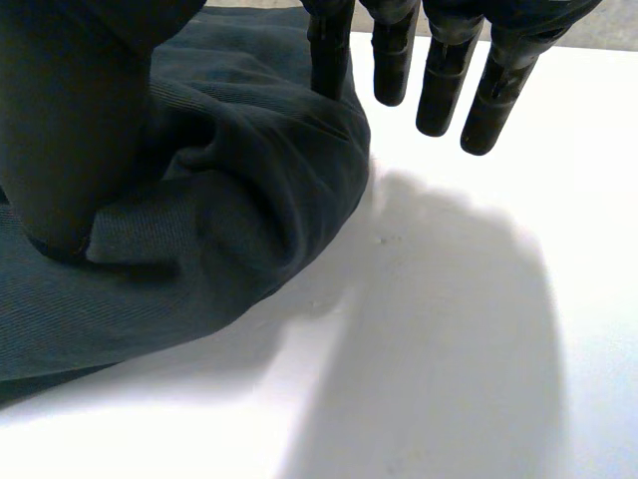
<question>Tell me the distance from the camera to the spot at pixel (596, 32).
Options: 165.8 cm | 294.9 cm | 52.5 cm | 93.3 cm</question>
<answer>52.5 cm</answer>
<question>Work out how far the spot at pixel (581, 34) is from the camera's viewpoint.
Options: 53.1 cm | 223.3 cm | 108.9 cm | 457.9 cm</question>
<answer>53.1 cm</answer>
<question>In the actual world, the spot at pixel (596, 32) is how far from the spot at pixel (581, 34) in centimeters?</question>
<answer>1.7 cm</answer>
